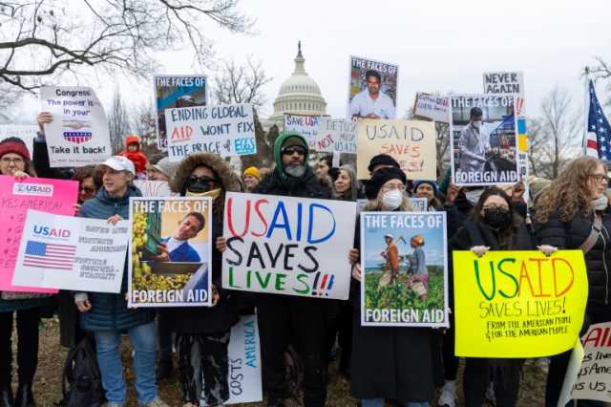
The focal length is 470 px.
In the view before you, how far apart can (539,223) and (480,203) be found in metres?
0.61

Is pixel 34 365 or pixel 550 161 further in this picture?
pixel 550 161

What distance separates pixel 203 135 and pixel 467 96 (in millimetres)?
3174

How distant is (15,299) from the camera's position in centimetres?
387

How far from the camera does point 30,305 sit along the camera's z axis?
13.0 feet

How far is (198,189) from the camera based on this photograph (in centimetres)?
398

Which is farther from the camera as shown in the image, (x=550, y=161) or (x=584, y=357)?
(x=550, y=161)

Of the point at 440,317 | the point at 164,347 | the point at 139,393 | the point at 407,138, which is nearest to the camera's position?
the point at 440,317

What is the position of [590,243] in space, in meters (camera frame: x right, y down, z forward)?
(2.33, 0.32, 3.84)

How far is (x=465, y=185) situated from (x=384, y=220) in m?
2.02

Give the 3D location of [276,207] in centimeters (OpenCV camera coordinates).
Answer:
(-23, 3, 374)

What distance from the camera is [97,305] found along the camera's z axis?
12.6 feet

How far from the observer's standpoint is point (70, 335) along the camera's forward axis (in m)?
4.07

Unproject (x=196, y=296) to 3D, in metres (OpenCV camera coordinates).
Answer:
(-0.86, 0.73, 3.71)

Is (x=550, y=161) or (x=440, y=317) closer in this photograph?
(x=440, y=317)

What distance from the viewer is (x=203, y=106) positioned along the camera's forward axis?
237 inches

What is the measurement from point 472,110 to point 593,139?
82.4 inches

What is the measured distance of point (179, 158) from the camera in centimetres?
591

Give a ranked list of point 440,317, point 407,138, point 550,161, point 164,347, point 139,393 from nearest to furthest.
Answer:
point 440,317, point 139,393, point 164,347, point 407,138, point 550,161

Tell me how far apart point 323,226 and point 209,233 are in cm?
90

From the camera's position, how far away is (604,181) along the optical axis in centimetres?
396

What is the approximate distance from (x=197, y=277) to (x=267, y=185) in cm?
93

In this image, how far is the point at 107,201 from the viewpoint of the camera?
387cm
